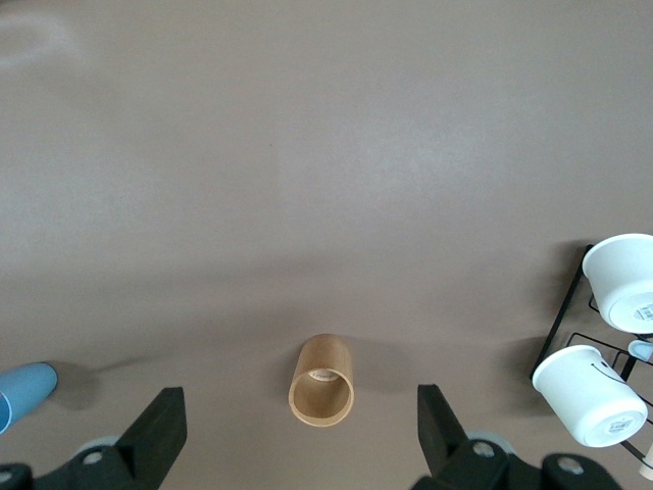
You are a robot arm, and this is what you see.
In the robot's wrist image, does the tool tip move up or down to aim at the brown cylindrical cup at pixel (320, 395)?
=> down
Along the approach direction, how far must the gripper still advance to reach the brown cylindrical cup at pixel (320, 395) (centimetres)?
=> ~37.7 centimetres
